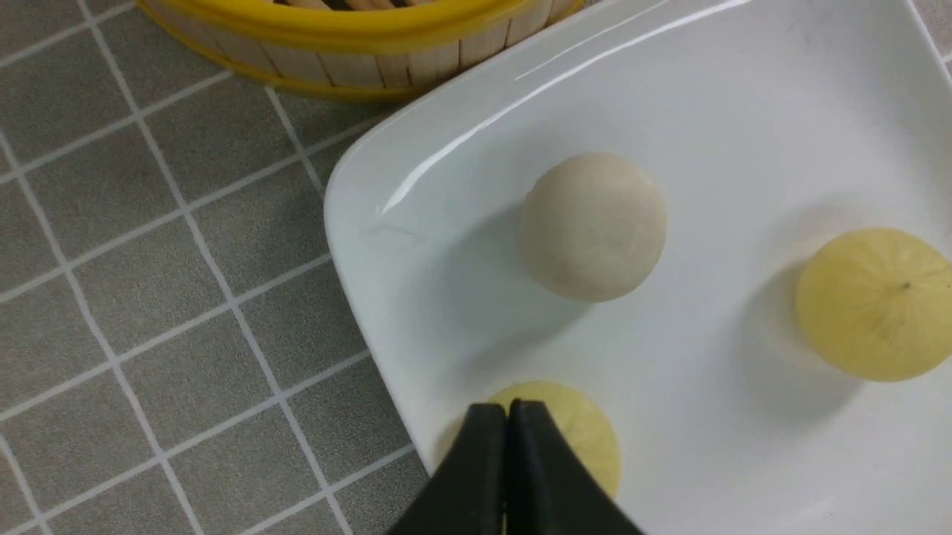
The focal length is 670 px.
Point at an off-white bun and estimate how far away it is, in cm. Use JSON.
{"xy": [593, 225], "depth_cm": 22.1}
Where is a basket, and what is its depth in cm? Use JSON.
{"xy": [332, 54], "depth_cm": 20.6}
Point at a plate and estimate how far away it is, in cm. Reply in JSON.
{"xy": [771, 101], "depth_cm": 28.1}
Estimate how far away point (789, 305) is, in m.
0.273
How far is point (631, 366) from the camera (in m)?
0.264
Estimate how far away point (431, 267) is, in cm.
25.7
